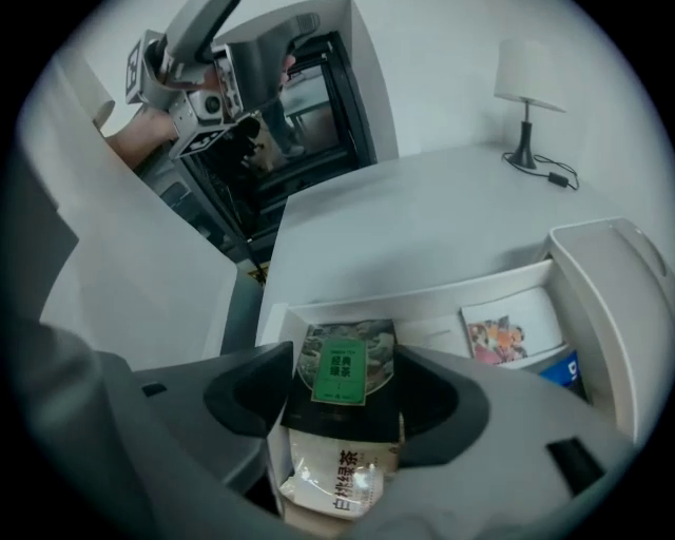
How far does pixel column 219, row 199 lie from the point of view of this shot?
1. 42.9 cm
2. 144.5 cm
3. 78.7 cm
3
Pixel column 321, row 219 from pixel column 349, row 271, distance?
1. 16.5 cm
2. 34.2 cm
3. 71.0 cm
1
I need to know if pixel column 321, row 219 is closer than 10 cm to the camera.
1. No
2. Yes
1
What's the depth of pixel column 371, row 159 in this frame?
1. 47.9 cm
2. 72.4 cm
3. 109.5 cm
2
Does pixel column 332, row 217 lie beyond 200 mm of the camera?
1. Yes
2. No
1
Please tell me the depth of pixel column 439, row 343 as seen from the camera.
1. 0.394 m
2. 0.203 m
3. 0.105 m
3
